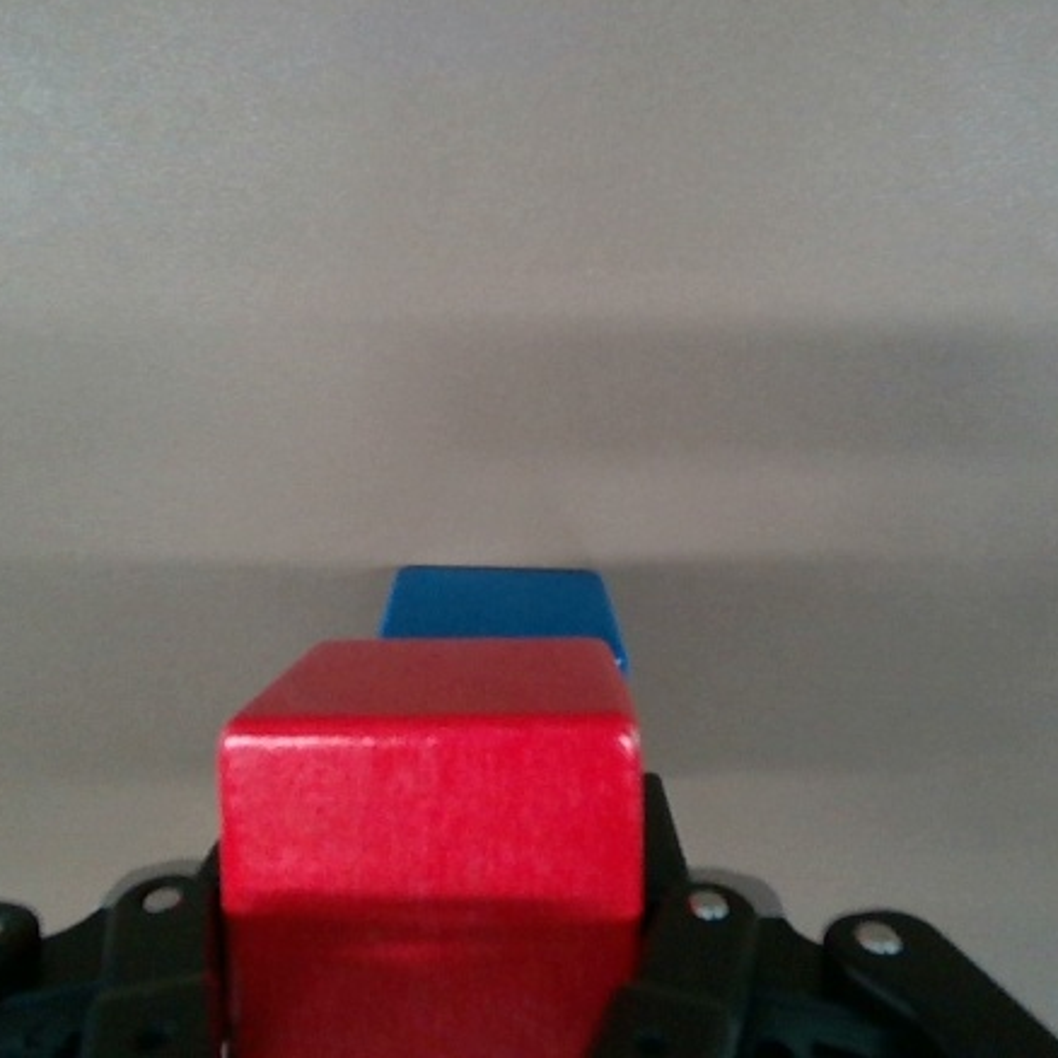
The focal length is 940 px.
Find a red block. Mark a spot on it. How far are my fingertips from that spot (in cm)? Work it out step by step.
Where the fingertips would meet: pixel (468, 822), depth ≈ 16.4 cm
Red block: pixel (431, 846), depth ≈ 11.4 cm
Ahead = object depth - fingertip depth = 11.4 - 16.4 = -5.0 cm
Right of the fingertips ≈ -0.1 cm
Down from the fingertips ≈ -1.5 cm
Straight-line distance = √(ahead² + right² + down²) = √((-5.0)² + (-0.1)² + (-1.5)²) = 5.2 cm
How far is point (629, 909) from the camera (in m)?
0.115
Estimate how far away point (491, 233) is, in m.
0.210
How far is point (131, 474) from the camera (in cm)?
22.1
